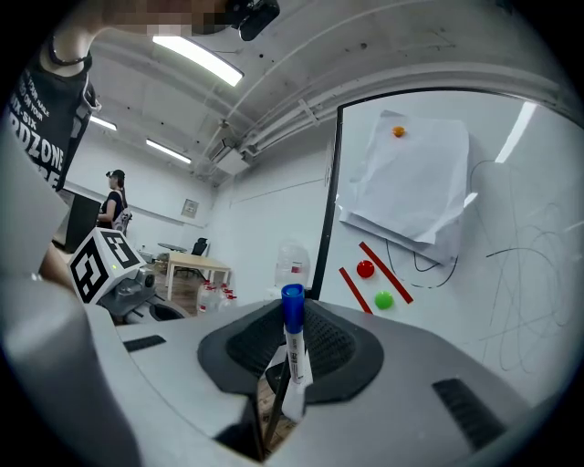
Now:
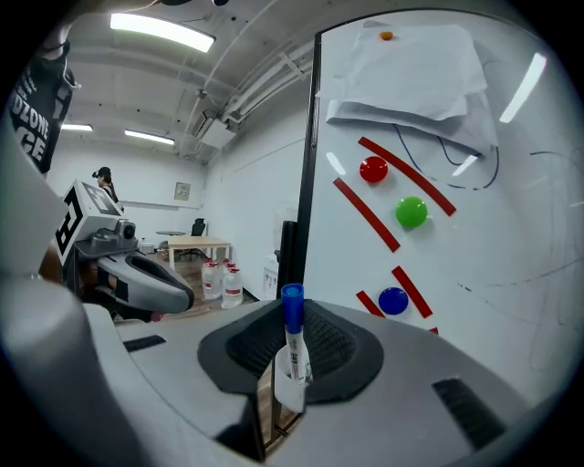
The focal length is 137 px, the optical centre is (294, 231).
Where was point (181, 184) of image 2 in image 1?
[190, 201]
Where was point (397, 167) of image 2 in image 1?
[380, 269]
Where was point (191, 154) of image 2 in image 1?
[204, 175]
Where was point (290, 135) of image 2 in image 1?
[300, 176]
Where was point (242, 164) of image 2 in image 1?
[252, 195]
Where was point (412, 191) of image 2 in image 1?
[387, 286]
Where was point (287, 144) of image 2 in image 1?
[297, 184]
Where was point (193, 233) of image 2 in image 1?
[194, 252]
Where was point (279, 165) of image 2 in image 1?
[287, 202]
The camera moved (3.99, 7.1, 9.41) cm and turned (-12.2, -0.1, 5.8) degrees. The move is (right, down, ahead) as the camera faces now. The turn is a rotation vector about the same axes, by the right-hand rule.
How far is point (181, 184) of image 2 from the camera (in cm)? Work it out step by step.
Match in image 1: (190, 201)
Lens distortion: too large to triangulate
Estimated depth ≈ 339.9 cm
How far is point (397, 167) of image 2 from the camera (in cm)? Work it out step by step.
Match in image 1: (380, 269)
Lens distortion: too large to triangulate
Estimated depth ≈ 11.8 cm
